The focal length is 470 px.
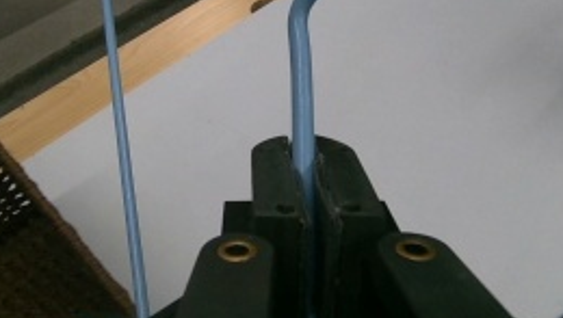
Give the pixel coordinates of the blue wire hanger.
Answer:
(297,74)

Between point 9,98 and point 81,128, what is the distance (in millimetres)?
1034

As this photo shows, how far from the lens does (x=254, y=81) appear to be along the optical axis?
504 mm

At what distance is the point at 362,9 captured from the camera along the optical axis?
577 millimetres

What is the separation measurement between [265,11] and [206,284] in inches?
21.50

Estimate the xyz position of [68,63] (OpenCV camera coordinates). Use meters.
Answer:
(-0.652, -0.291, 1.387)

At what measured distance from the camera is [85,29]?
1480mm

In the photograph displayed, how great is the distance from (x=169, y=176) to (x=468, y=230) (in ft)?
0.864

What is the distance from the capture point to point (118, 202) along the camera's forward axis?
0.415 meters

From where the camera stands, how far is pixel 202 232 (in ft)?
1.302

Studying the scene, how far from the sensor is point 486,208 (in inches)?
16.21

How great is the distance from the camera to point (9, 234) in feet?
1.281

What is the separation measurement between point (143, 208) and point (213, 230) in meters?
0.067

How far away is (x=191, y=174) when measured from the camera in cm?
43.4

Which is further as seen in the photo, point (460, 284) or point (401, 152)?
point (401, 152)

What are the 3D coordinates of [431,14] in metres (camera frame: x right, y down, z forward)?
(0.178, -0.173, 0.569)

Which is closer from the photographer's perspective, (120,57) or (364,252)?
(364,252)

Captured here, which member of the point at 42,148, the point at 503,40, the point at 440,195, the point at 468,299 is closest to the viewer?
the point at 468,299
